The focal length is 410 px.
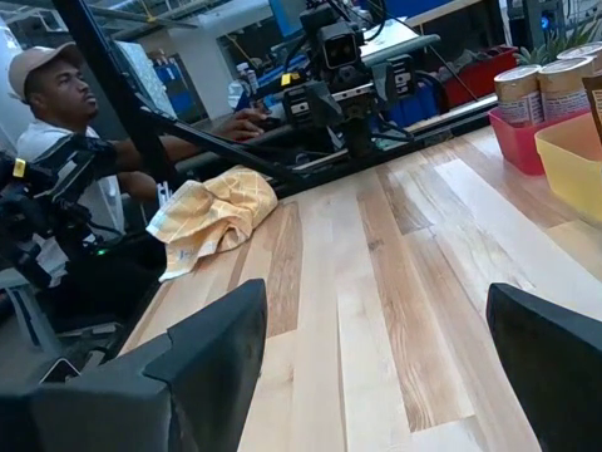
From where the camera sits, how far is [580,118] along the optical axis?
0.433m

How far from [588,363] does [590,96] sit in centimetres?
42.1

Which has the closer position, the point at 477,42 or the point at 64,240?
the point at 64,240

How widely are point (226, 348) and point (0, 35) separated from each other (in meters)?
4.638

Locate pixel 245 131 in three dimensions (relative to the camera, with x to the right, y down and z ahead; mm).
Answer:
(-149, -258, 1135)

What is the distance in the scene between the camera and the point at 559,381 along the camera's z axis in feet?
0.236

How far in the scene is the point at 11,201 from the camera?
729mm

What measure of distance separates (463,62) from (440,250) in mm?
2399

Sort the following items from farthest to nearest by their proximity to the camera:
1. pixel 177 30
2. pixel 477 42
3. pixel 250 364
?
pixel 177 30 > pixel 477 42 > pixel 250 364

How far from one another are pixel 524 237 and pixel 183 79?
15.169 ft

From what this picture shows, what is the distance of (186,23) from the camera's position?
4.345m

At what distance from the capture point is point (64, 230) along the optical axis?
0.825 m

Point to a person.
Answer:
(54, 88)

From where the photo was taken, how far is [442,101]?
2213 mm

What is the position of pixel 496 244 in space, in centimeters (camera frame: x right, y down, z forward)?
(20.2, 1.9, 40.2)

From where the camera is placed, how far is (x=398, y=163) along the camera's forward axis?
0.722 metres

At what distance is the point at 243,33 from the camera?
4.457 meters

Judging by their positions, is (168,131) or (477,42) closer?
(168,131)
